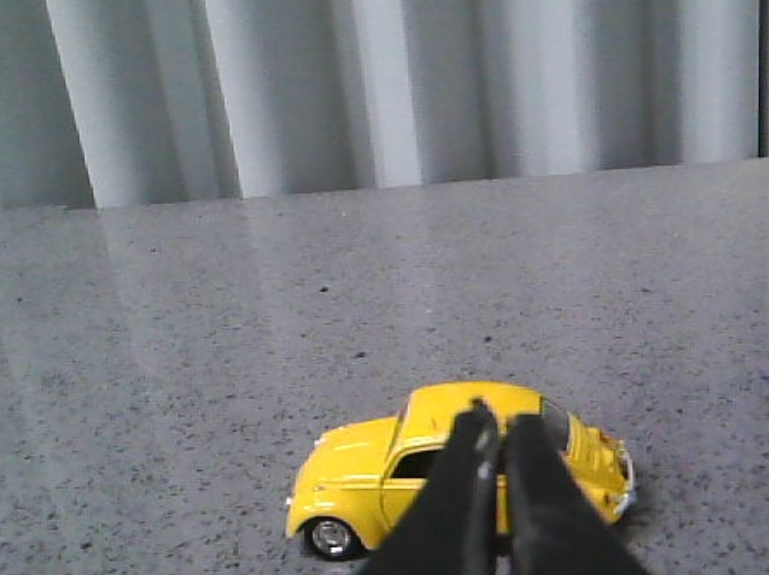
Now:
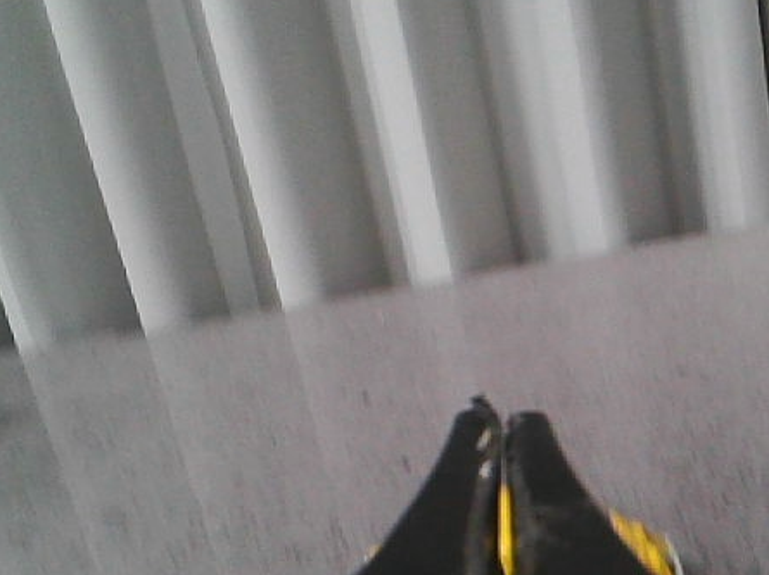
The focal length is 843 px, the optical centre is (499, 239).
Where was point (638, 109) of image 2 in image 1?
[627, 30]
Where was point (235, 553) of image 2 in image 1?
[179, 425]
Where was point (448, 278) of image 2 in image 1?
[417, 185]
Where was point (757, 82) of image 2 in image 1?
[751, 14]
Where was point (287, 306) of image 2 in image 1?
[247, 196]
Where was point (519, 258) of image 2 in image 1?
[490, 171]
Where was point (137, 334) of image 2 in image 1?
[88, 208]
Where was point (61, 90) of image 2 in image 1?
out of view
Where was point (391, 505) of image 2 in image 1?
[343, 391]
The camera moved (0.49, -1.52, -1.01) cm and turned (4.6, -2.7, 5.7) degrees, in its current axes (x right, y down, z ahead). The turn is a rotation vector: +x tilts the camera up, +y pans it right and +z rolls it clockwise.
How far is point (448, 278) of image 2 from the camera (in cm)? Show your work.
In image 1: (417, 185)
Lens distortion: small
With the camera's turn undone = (417, 185) rotated by (-4.6, 2.7, -5.7) degrees = (455, 259)
Disparity in y = 259 - 278 = -19 px
Pixels from centre = 259 - 239 = 20 px
Depth = (focal length * move down - pixels from centre * move ahead) / disparity = (843 * (-1.52) - 20 * (-1.01)) / (-19) = (-1281.36 - (-20.2)) / (-19) = -1261.16 / (-19) = 66.4 cm
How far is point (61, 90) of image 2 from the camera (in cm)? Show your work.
In image 1: out of view, so can't triangulate
Estimated depth ~ 70.0 cm
